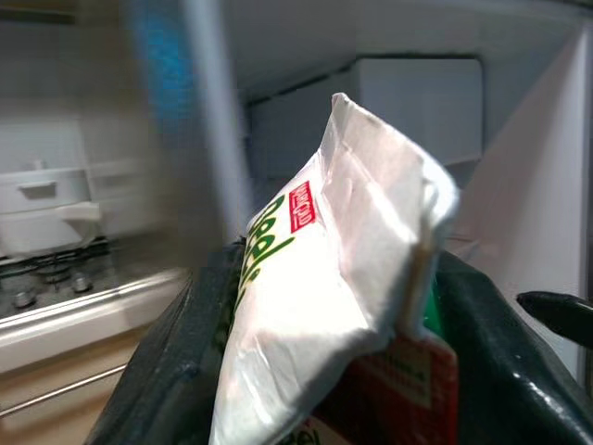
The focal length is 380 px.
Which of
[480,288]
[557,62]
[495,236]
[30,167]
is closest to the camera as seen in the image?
[480,288]

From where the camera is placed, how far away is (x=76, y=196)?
0.828 meters

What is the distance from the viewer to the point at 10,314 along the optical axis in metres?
0.524

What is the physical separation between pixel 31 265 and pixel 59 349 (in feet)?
1.268

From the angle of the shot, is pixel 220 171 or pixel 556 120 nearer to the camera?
pixel 220 171

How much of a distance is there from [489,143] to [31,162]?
865 mm

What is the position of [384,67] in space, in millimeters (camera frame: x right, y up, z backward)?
(82, 150, -358)

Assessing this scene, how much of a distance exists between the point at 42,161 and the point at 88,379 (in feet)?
1.668

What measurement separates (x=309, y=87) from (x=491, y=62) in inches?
7.99

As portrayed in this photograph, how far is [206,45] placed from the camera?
0.523 ft

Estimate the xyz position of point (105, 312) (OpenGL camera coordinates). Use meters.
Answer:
(-0.277, -0.128, -0.537)

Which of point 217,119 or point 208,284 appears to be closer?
point 208,284

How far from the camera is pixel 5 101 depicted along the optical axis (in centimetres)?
87.0

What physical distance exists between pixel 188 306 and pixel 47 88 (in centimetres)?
108.1

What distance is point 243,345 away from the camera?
0.060m

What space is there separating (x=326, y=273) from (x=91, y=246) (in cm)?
94.1

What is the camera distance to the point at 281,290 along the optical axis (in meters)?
0.062

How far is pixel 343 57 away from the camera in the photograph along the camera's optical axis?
0.345 metres

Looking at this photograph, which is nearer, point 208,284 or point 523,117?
point 208,284

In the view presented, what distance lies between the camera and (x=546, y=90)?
14.86 inches

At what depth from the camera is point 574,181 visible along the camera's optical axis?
14.75 inches

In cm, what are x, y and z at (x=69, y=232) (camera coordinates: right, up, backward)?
(-51.2, -1.9, -83.5)

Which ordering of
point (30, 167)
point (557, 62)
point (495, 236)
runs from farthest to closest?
1. point (30, 167)
2. point (495, 236)
3. point (557, 62)
